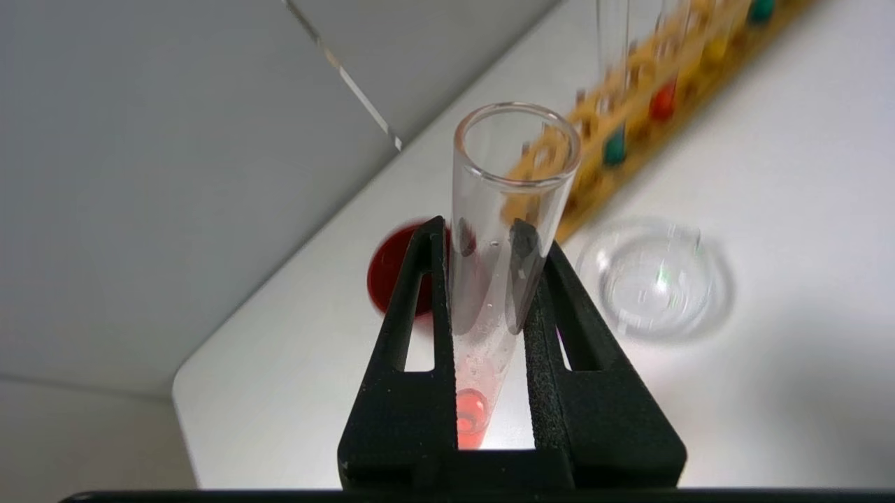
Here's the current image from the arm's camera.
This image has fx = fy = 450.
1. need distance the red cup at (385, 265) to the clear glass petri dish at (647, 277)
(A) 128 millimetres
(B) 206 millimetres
(B)
